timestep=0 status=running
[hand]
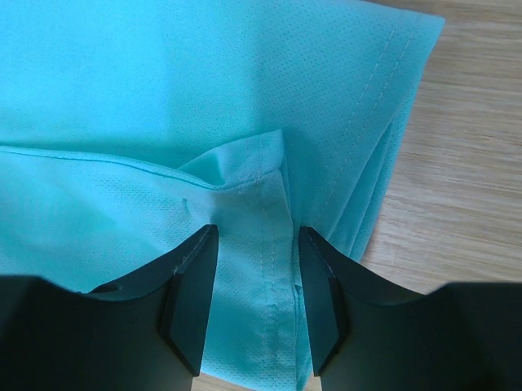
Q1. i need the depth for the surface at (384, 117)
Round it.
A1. 13 cm

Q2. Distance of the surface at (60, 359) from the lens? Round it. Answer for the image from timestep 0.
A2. 4 cm

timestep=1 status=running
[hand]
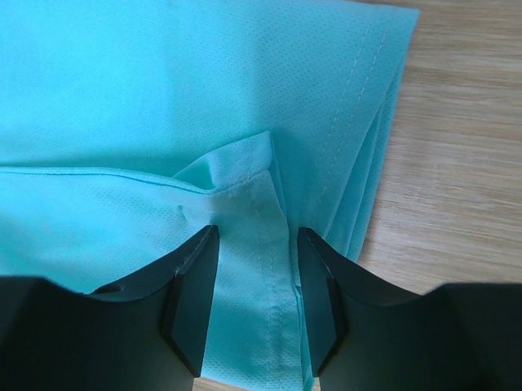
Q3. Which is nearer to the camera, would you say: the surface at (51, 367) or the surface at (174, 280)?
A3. the surface at (51, 367)

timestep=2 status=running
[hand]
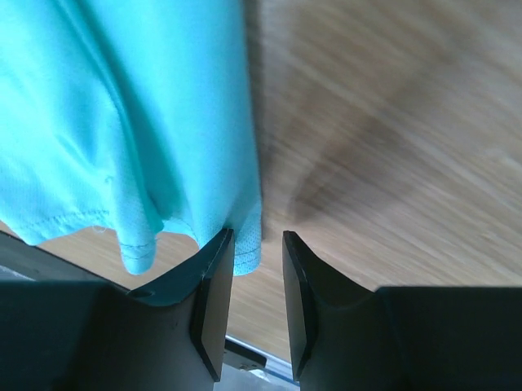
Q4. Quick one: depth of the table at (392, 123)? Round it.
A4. 10 cm

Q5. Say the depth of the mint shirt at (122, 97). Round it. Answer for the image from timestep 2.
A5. 12 cm

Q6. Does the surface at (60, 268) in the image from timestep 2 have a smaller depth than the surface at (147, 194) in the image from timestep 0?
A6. no

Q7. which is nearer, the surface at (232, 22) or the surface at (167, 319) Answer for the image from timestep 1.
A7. the surface at (167, 319)

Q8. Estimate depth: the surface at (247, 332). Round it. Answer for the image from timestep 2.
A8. 32 cm

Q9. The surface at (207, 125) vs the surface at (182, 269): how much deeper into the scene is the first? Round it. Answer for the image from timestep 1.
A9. 6 cm

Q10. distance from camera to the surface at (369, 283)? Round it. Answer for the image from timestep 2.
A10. 18 cm

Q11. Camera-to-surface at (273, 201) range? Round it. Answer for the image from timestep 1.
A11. 14 cm

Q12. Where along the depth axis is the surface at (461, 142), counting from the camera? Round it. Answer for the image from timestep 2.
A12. 10 cm

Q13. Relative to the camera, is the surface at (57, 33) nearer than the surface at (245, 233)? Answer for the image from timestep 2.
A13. yes

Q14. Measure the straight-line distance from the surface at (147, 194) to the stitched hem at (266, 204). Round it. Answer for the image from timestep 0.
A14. 6 cm

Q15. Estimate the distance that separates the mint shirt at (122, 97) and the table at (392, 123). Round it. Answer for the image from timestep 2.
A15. 10 cm

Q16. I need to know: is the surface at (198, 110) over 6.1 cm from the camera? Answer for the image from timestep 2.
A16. yes

